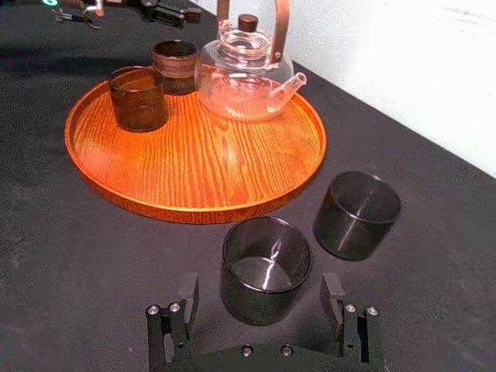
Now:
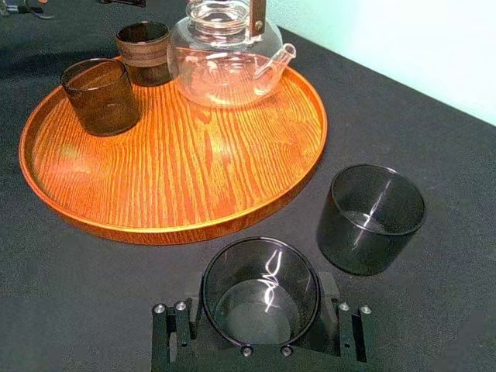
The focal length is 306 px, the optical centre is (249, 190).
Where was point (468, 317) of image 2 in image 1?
[428, 295]
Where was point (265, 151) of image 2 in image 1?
[273, 158]
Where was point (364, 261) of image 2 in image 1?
[353, 248]
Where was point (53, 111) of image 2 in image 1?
[90, 107]
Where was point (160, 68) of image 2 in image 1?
[185, 81]
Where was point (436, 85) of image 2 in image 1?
[416, 120]
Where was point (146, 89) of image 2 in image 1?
[172, 97]
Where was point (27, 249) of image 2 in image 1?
[72, 216]
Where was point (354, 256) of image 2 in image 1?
[345, 243]
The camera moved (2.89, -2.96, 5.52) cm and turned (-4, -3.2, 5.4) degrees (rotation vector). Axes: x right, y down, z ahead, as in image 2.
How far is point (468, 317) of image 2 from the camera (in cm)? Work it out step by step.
Match in image 1: (428, 295)
Lens distortion: small
Without the rotation = (428, 295) rotated by (4, 3.2, -5.4) degrees = (456, 257)
Shift in y = 257 - 317 = -60 px
Pixels from centre = 257 - 190 = 67 px
Depth = (focal length * move down - pixels from centre * move ahead) / shift = (306 * (-2.96) - 67 * 5.52) / (-60) = (-905.76 - 369.84) / (-60) = -1275.6 / (-60) = 21.3 cm
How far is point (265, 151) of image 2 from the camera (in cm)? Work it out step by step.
Match in image 1: (273, 158)
Lens distortion: small
Without the rotation = (273, 158) rotated by (4, 3.2, -5.4) degrees = (286, 133)
Shift in x = 286 - 265 = 21 px
Pixels from centre = 286 - 249 = 37 px
Depth = (focal length * move right - pixels from centre * move ahead) / shift = (306 * 2.89 - 37 * 5.52) / 21 = (884.34 - 204.24) / 21 = 680.1 / 21 = 32.4 cm
